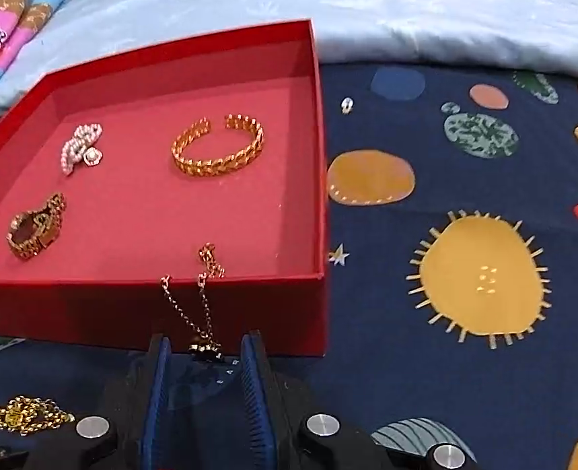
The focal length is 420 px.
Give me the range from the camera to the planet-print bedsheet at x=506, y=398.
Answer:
I'd estimate 13.5 cm.
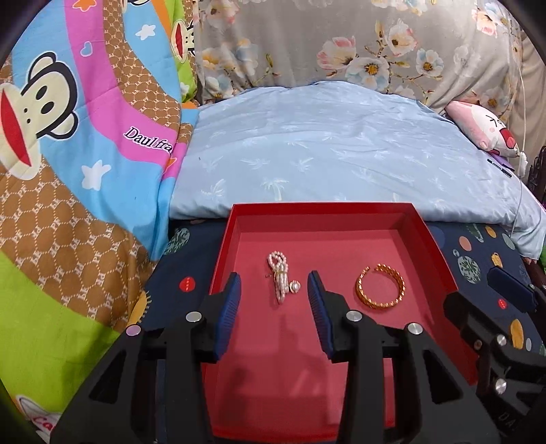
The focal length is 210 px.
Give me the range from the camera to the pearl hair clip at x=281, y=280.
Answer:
I'd estimate 21.7 cm.
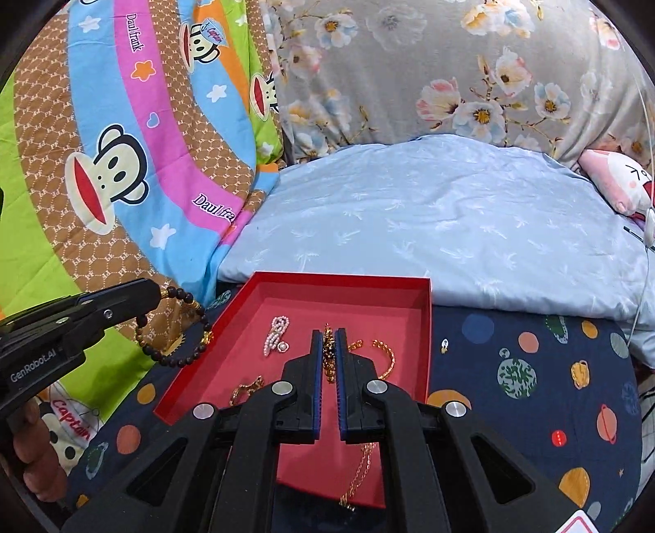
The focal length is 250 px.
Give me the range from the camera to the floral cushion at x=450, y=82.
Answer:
I'd estimate 63.2 cm.
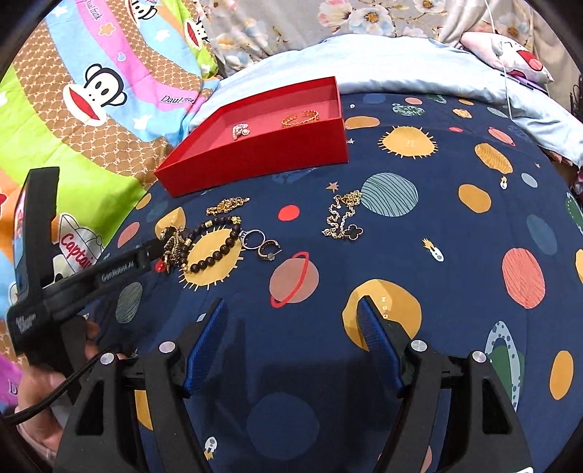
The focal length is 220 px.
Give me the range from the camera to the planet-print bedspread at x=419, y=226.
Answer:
I'd estimate 14.7 cm.
